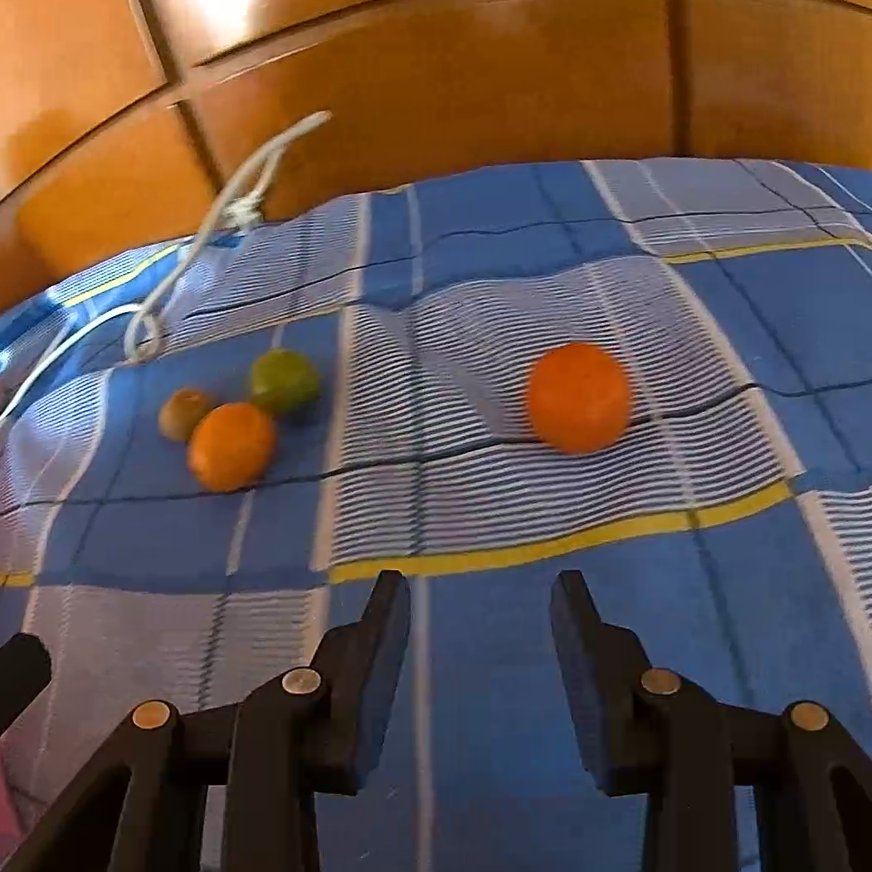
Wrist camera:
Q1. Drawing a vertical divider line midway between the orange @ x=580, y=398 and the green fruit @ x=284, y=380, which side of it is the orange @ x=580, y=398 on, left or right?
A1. right

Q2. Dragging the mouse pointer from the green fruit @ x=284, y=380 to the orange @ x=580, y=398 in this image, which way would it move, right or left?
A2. right

